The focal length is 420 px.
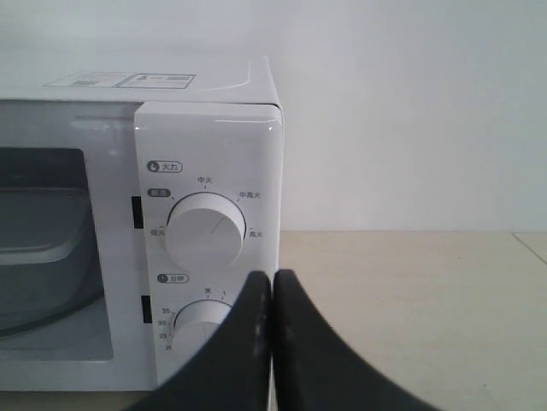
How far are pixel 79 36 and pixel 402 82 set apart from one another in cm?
40.2

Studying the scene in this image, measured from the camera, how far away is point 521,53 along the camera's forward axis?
536 mm

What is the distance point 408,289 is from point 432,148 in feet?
0.66

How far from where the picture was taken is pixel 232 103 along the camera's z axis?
249mm

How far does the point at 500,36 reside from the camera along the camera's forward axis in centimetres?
52.7

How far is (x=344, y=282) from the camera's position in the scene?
52.4 centimetres

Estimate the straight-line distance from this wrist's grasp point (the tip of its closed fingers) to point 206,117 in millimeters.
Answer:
132

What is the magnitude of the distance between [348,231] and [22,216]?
433 millimetres

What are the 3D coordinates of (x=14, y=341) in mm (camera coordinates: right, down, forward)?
(-210, 125, 346)

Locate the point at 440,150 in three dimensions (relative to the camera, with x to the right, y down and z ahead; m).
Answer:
(0.235, -0.052, 0.590)

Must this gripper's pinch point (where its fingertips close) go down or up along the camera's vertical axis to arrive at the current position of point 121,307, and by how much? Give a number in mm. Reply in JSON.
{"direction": "down", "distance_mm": 56}

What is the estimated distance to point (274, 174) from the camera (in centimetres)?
23.9

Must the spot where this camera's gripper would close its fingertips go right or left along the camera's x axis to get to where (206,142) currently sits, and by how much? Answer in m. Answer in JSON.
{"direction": "left", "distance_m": 0.035}

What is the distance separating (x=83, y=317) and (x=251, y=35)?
357 millimetres

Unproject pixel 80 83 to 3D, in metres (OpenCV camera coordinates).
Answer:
(-0.129, -0.070, 0.285)

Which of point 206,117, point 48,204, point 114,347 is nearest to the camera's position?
point 206,117

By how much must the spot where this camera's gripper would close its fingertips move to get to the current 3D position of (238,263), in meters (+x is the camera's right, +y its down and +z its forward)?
(-0.020, 0.015, 0.138)

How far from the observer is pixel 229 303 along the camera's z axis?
0.890ft

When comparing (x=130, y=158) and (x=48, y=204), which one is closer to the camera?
(x=130, y=158)

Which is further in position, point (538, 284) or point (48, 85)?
point (538, 284)

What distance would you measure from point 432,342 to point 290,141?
0.30m

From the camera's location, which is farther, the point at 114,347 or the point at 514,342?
the point at 514,342

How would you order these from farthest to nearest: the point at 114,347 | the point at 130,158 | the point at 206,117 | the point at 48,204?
the point at 48,204, the point at 114,347, the point at 130,158, the point at 206,117

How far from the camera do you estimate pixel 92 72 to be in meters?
0.33

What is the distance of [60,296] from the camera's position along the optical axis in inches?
15.07

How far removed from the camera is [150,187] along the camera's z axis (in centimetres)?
23.6

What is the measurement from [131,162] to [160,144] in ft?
0.14
